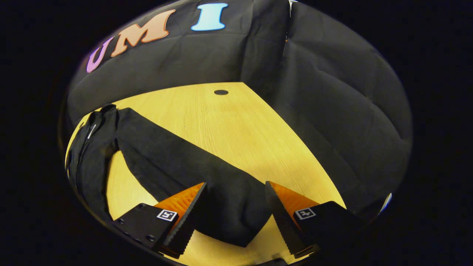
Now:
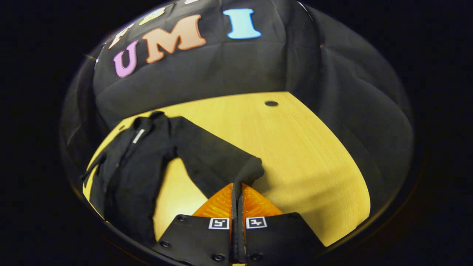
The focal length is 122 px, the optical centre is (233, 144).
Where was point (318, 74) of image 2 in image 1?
[276, 66]
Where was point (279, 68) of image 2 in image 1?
[235, 59]
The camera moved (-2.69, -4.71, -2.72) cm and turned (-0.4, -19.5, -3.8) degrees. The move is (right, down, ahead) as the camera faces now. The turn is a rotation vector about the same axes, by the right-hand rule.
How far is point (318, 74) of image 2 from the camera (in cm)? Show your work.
Match in image 1: (276, 66)
Lens distortion: too large to triangulate
Depth: about 41.3 cm
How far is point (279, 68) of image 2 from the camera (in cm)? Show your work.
Match in image 1: (235, 59)
Lens distortion: too large to triangulate
Depth: about 40.9 cm
